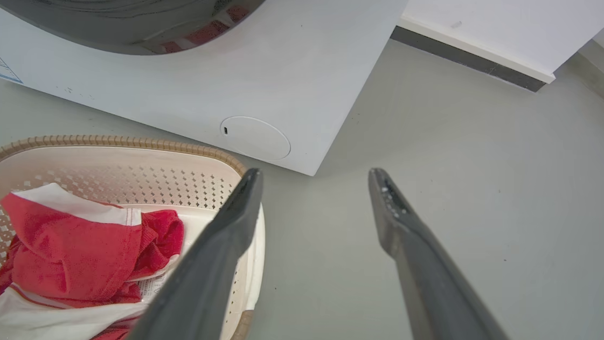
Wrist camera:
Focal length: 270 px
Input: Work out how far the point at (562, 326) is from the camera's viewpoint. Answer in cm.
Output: Approx. 42.7cm.
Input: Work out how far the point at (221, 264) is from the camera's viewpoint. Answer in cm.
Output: Approx. 7.5cm.
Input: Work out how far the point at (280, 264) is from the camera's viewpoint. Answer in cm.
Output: Approx. 42.1cm.
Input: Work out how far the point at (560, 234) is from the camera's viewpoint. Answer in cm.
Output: Approx. 52.7cm.
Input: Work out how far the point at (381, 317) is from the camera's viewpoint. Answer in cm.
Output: Approx. 40.3cm.
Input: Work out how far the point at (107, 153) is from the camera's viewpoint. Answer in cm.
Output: Approx. 33.6cm.
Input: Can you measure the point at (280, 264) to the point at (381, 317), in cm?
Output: Approx. 17.2cm.
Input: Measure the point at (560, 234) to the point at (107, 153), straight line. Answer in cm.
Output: Approx. 82.2cm.
